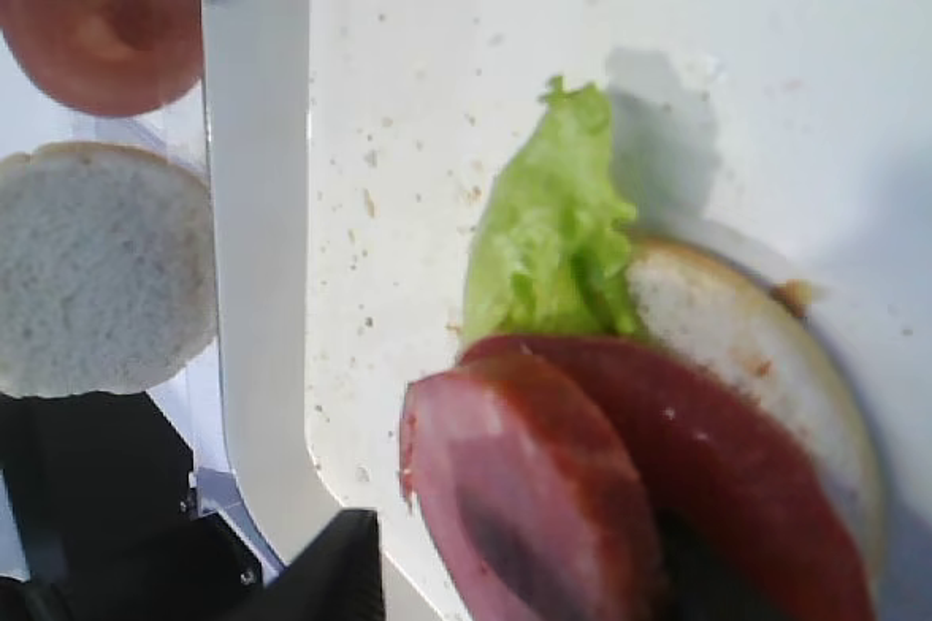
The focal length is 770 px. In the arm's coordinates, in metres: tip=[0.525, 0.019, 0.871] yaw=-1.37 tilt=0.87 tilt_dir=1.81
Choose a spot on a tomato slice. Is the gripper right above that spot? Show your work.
Tomato slice: at (103, 56)
Going straight down, the gripper lands at: (513, 568)
Gap right in the picture ≈ -0.155 m
Gap up in the picture ≈ 0.068 m
Picture right, in the arm's axes = (cos(yaw), sin(yaw)) = (cos(-1.37), sin(-1.37)) = (0.199, -0.980)
Picture up, in the arm's axes = (-sin(yaw), cos(yaw)) = (0.980, 0.199)
Move = gap right × picture right + gap up × picture up = -0.155 × (0.199, -0.980) + 0.068 × (0.980, 0.199) = (0.036, 0.165) m
New position = tip + move = (0.525, 0.019) + (0.036, 0.165) = (0.561, 0.184) m
Distance to move = √(0.036² + 0.165²) = 0.169 m
Lined up (within 0.02 m)? 0.169 ≥ 0.02, so no
